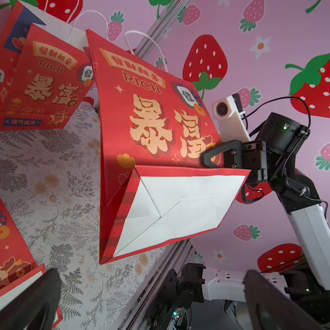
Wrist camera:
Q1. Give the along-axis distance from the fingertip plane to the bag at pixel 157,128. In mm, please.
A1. 156

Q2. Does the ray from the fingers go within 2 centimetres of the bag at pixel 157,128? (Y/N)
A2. N.

